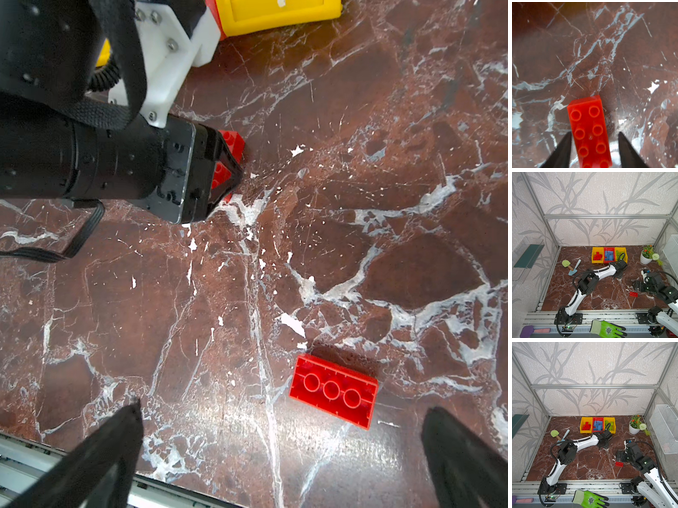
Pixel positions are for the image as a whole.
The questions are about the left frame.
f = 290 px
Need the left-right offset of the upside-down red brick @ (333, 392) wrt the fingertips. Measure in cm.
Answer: 4.2 cm to the right
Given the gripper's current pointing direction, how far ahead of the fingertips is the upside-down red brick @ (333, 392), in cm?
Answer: 9.5 cm
